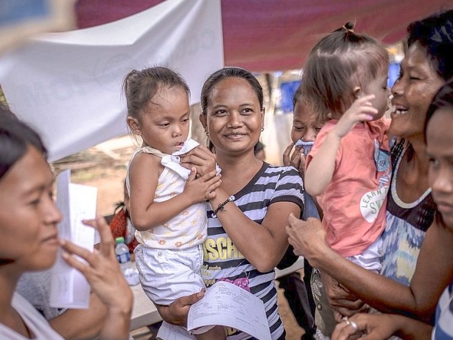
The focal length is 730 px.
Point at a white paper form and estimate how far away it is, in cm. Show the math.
Location: (76, 233)
Endpoints: (68, 307), (69, 171)
Span in pixels = √((69 - 68)² + (307 - 171)²) = 136 px
Actual span ≈ 21.8 cm
Depth = focal length · actual span / span in pixels = 730 · 21.8 / 136 = 117.0 cm
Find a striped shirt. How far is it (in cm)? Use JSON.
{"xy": [242, 269], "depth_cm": 159.4}
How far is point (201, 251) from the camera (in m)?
1.639
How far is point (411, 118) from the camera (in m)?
1.391
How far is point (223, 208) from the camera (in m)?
1.561
